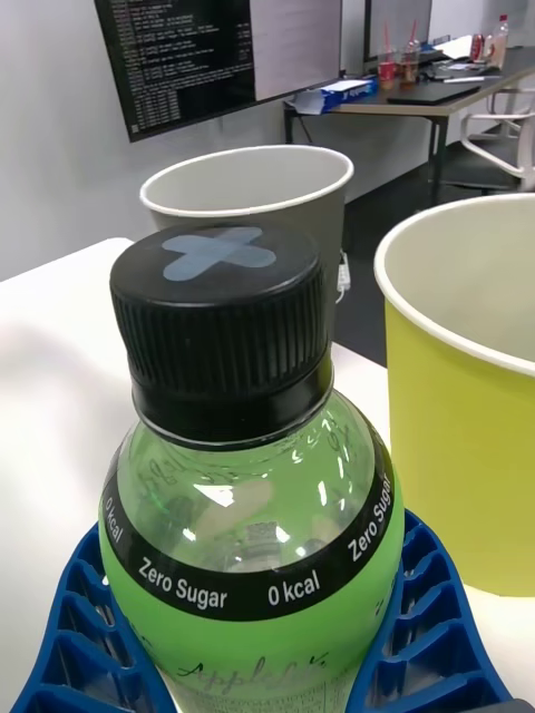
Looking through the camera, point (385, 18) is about 2.12 m away.
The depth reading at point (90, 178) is 1.69 m.
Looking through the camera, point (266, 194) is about 0.53 m away.
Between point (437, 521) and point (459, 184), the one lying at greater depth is point (459, 184).
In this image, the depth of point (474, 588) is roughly 0.32 m.
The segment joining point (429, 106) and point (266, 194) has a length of 1.50 m.
